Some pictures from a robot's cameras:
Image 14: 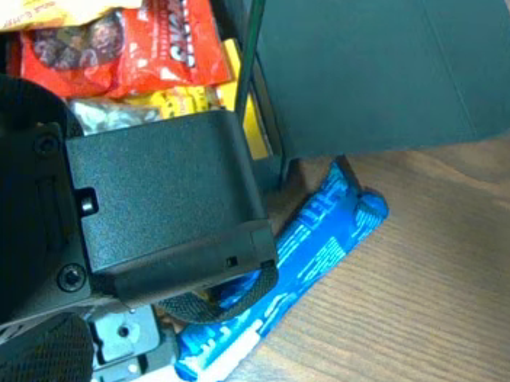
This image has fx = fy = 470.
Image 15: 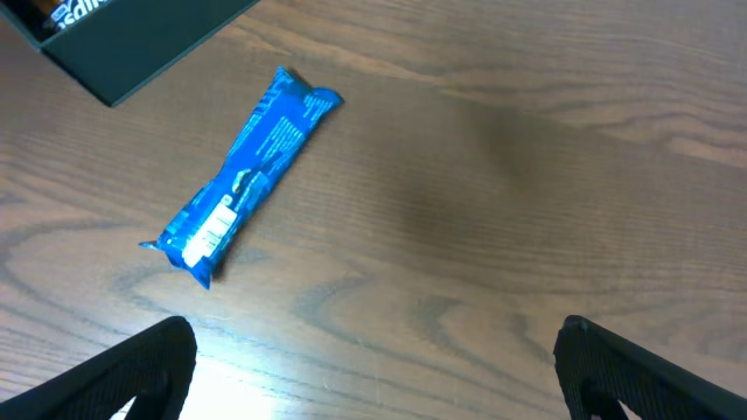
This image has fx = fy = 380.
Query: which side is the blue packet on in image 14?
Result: right
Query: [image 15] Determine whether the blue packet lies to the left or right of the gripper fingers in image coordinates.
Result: left
